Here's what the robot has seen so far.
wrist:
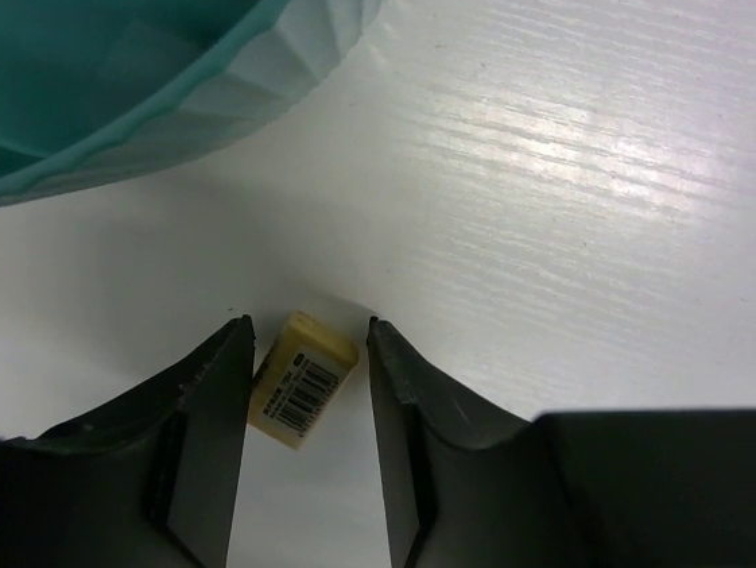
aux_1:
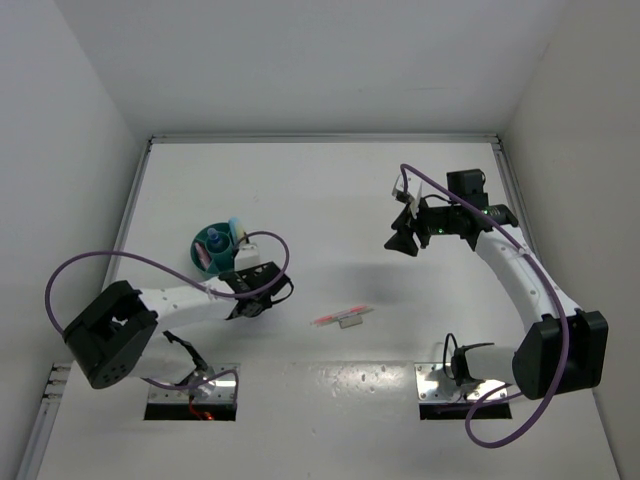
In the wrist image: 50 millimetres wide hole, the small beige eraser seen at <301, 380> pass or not Yes.
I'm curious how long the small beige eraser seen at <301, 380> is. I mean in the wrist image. Around 34 millimetres.
